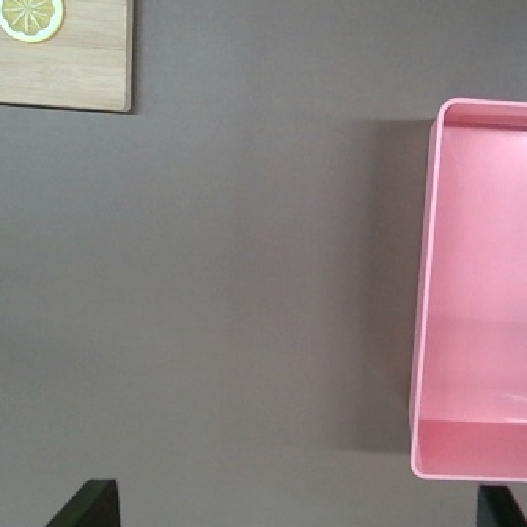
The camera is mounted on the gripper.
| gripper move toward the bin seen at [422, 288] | Right: 8.5 cm / up: 0.3 cm / forward: 38.7 cm |
